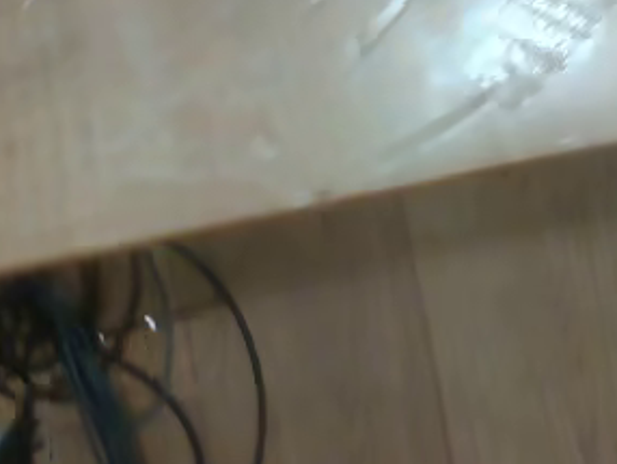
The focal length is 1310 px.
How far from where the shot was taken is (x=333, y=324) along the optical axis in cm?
103.6

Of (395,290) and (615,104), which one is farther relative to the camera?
(395,290)

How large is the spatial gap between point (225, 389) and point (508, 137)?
0.693 meters

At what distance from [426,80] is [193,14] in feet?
0.213

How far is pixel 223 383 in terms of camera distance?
3.344ft

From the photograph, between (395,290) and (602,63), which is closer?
(602,63)

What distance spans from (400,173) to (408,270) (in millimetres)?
684

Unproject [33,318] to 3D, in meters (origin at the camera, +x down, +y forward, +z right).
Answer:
(0.062, 0.996, -0.201)

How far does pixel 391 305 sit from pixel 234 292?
0.404 feet

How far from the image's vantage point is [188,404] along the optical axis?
40.24 inches

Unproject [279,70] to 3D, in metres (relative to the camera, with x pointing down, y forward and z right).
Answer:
(-0.044, 0.353, -0.008)

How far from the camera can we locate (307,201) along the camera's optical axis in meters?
0.354

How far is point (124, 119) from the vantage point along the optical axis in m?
0.352

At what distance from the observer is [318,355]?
1.038 metres

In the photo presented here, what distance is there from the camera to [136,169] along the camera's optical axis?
0.353 metres

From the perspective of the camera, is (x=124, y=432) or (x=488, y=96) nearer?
(x=488, y=96)

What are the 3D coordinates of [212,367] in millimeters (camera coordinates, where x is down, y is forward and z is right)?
(103, 1018, -72)

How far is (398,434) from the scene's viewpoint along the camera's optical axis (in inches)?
41.20

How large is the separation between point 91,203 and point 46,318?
66.2 cm

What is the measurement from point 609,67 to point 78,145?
143 mm

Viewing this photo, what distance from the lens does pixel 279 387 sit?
104.0cm
